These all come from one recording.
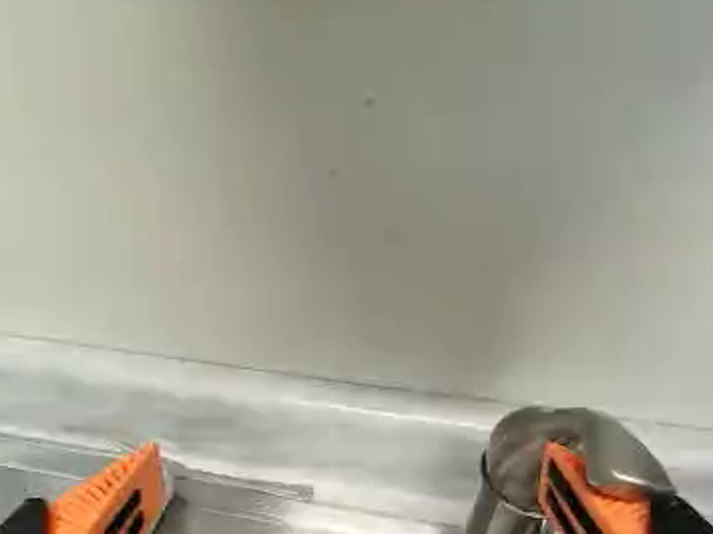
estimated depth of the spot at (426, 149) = 10.0 inches.
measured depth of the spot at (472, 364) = 12.9 inches.
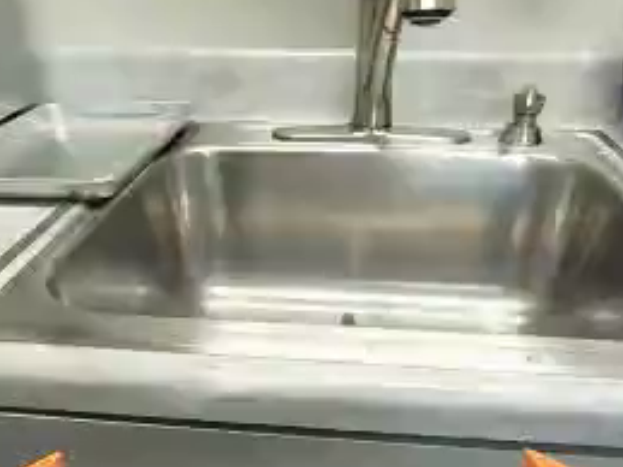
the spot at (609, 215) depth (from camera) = 24.2 inches.
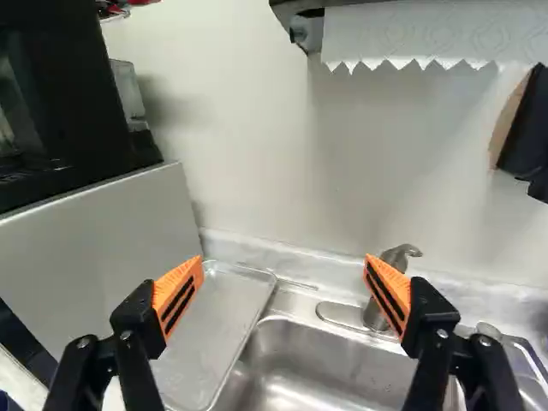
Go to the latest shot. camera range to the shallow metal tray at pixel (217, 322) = 17.7 inches.
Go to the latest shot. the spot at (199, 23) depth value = 15.2 inches.
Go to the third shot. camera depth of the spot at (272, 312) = 18.5 inches.
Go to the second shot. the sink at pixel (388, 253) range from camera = 29.8 inches.
